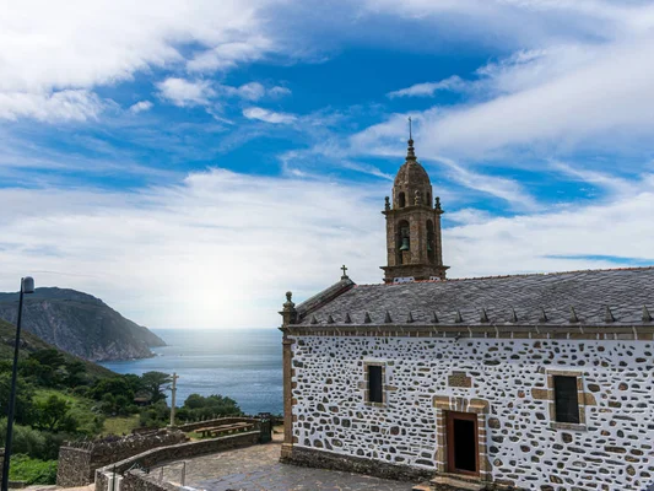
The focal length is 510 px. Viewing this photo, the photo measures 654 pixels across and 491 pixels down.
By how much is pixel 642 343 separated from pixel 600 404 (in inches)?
68.9

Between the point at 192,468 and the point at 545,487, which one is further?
the point at 192,468

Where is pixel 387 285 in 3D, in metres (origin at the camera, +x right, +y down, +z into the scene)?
(2.31, 1.53, 19.68)

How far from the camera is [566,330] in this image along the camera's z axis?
12473mm

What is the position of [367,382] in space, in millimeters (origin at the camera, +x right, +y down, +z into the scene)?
(1276, 4289, 16104)

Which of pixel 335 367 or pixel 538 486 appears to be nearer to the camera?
pixel 538 486

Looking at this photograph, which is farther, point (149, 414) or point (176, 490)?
point (149, 414)

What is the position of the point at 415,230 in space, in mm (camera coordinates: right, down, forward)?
(3782, -653, 21903)

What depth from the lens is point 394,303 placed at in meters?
17.4

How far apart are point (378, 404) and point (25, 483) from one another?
15675mm

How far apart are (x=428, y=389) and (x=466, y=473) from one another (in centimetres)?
239

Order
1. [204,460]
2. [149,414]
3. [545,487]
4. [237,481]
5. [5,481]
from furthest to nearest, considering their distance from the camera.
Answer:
[149,414], [204,460], [237,481], [545,487], [5,481]

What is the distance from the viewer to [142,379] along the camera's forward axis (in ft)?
217

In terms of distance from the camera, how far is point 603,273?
1513 cm

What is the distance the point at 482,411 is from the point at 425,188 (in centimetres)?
1149

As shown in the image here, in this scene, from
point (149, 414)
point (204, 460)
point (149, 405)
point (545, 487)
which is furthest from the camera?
point (149, 405)

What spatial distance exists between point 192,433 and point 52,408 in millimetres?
18353

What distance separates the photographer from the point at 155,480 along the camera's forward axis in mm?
13207

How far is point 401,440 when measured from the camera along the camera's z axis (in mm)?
15204

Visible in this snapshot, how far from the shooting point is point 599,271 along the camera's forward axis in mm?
15298

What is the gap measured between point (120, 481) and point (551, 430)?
12004 millimetres

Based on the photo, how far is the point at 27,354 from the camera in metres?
64.7

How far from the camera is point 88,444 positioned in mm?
19227
